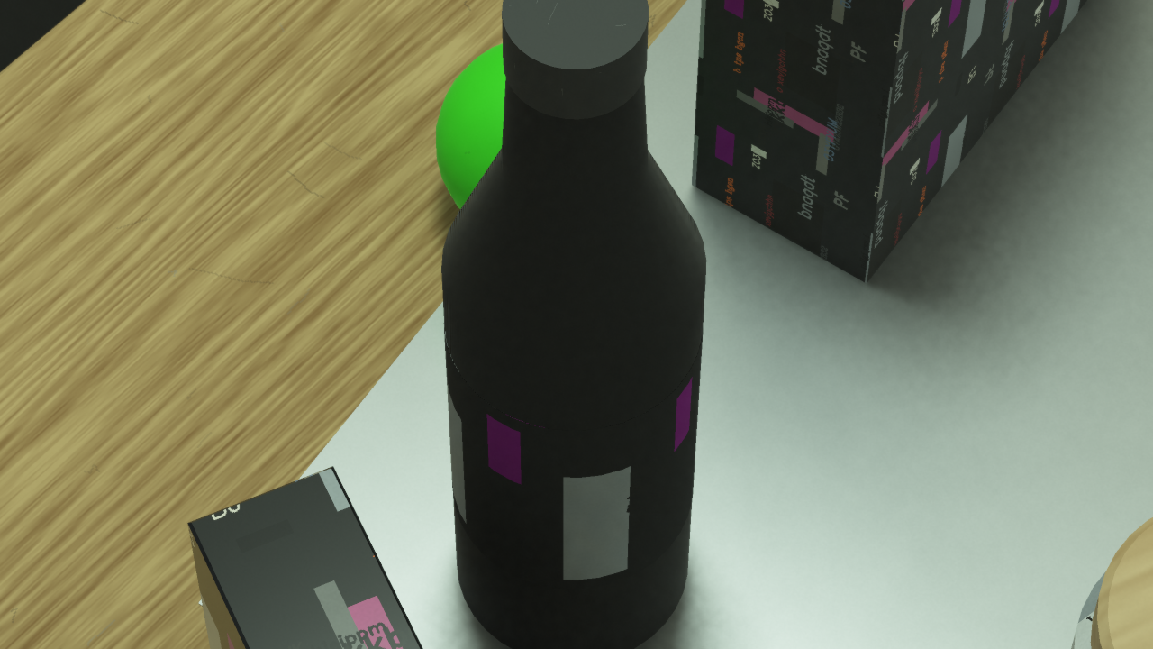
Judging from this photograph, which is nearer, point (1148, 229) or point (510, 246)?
point (510, 246)

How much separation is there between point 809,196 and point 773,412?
0.059m

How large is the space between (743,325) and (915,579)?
8.9 centimetres

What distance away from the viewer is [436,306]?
0.956 m

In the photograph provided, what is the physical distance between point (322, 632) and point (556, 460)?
67 mm

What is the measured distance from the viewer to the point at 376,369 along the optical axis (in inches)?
37.23

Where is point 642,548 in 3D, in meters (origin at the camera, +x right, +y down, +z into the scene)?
(0.016, 0.054, 0.857)

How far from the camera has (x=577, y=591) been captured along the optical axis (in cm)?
86.5

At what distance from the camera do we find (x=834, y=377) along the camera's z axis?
0.944 metres

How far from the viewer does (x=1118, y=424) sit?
93.6 centimetres

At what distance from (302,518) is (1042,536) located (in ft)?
0.696

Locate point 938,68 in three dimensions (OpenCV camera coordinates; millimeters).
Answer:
(94, -66, 913)

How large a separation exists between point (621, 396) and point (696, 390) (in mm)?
40

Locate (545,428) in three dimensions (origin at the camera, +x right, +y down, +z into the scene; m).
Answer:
(-0.007, 0.024, 0.801)

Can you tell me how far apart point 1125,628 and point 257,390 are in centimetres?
28.3

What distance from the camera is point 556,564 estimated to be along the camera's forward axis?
2.801 feet

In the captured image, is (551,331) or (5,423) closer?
(551,331)

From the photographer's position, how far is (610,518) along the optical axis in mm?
837

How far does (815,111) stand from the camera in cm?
91.3

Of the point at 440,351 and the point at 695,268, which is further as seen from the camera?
the point at 440,351

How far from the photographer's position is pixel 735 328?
95.2 centimetres
